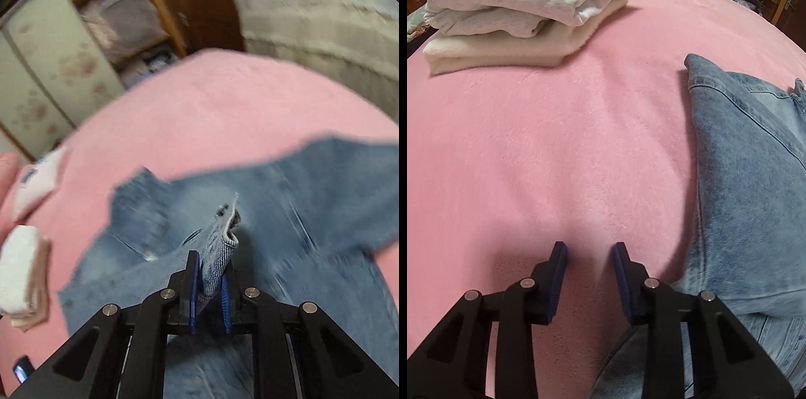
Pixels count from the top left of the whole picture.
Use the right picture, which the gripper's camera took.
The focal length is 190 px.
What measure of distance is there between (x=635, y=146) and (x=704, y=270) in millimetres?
93

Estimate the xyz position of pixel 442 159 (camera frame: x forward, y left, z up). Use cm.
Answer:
(12.2, 14.6, 3.6)

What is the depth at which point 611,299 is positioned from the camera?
0.10 meters

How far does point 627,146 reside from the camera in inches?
4.99

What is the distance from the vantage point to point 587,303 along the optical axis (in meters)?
0.10

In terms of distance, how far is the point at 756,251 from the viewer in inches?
4.04

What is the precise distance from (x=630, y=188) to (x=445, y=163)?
15.7 cm

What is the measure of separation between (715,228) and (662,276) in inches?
1.74

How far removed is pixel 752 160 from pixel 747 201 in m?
0.04

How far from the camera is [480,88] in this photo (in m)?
0.14

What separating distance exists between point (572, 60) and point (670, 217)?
6.57 inches

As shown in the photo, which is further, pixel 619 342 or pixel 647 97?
pixel 647 97

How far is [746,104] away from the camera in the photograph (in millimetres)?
131

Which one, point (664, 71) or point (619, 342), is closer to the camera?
point (619, 342)

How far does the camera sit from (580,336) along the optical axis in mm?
98

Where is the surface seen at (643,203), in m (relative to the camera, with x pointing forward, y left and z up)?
(0.118, -0.023, -0.002)

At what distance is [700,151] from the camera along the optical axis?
12.1cm

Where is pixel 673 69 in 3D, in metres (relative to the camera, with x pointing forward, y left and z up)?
(0.151, -0.069, 0.129)

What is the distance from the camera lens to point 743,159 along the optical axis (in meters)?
0.12

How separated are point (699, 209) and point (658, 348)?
90 millimetres
